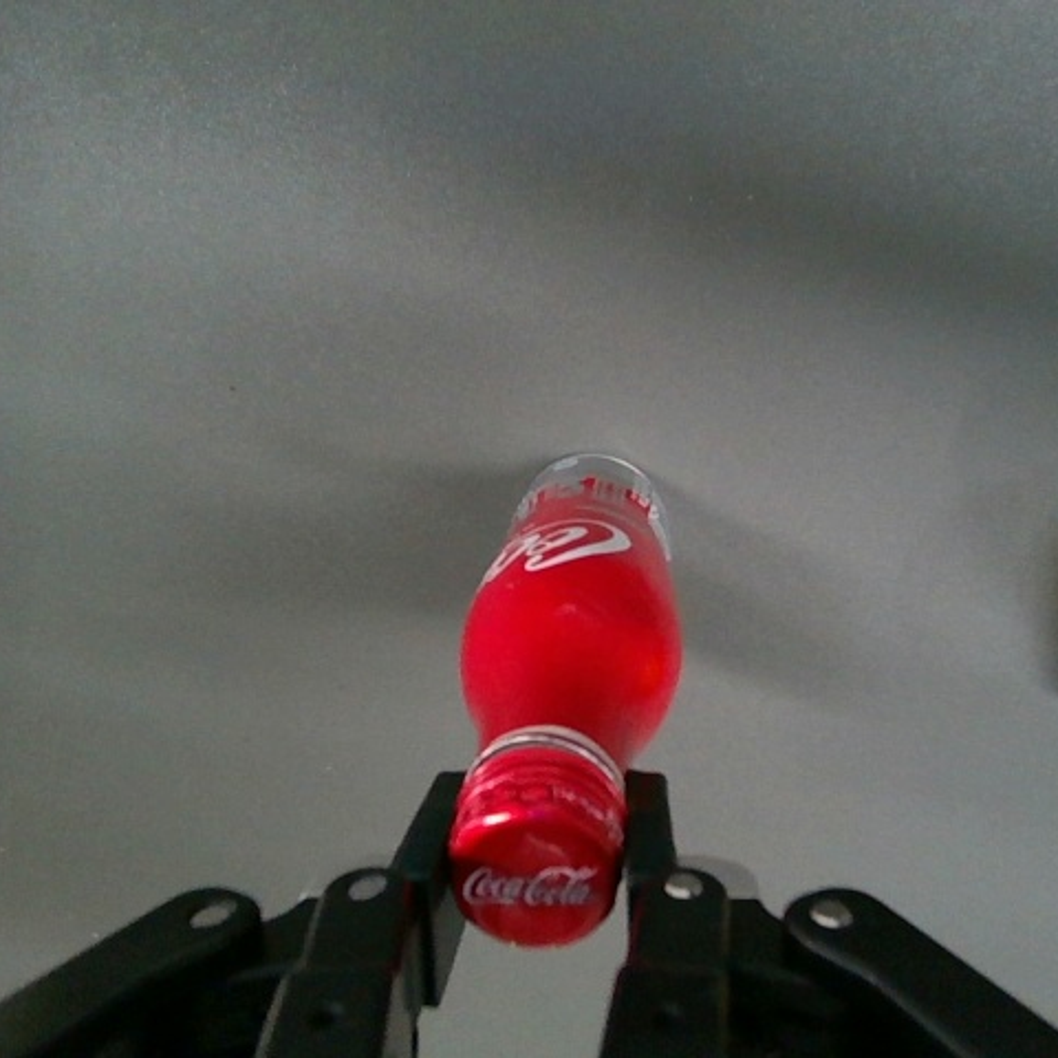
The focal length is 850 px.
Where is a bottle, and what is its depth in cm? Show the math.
Position in the image: (571, 640)
Edge pixels: (463, 694), (665, 705)
Apparent span = √((665 − 463)² + (705 − 694)²) = 202 px
True span ≈ 4.0 cm
Depth = focal length × true span / apparent span = 850 × 4.0 / 202 = 16.8 cm
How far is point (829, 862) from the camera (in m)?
0.334
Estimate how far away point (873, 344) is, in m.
0.278
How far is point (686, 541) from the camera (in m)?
0.300
